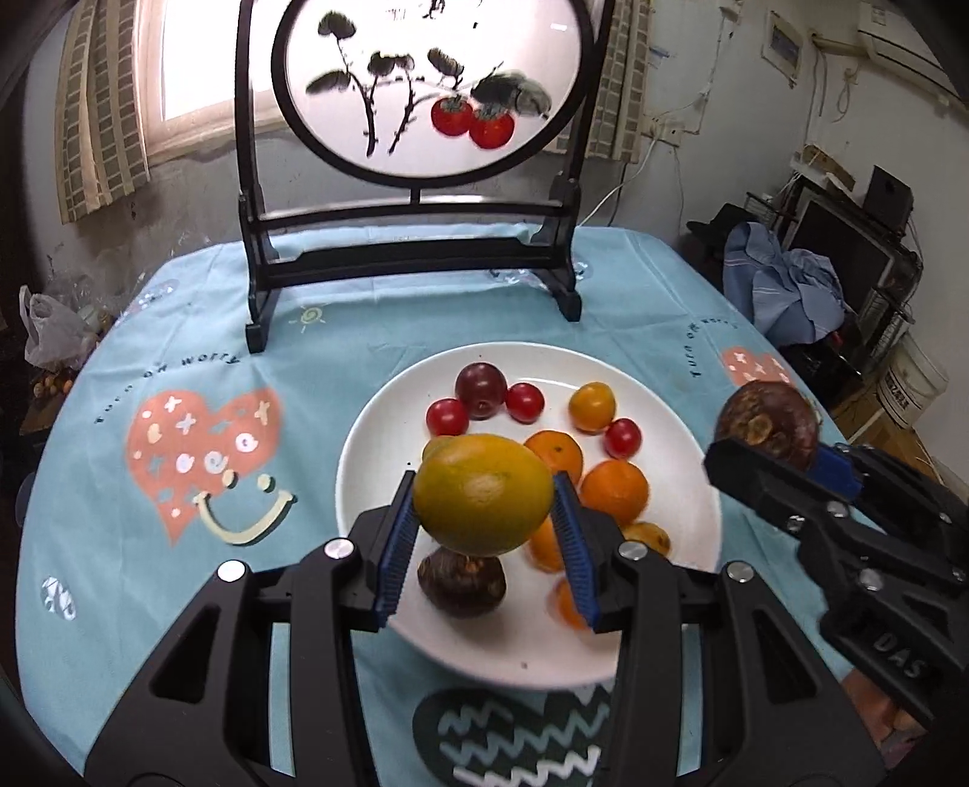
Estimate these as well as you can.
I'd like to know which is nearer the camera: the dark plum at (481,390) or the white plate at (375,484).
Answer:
The white plate
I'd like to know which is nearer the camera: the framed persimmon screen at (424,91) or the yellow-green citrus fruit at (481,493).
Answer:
The yellow-green citrus fruit
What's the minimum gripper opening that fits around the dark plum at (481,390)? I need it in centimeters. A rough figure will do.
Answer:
4 centimeters
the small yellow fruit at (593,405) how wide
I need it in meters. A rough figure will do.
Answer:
0.04 meters
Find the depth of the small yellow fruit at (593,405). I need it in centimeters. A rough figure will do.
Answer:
27 centimeters
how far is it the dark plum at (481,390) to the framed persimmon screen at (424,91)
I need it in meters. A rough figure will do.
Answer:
0.28 meters
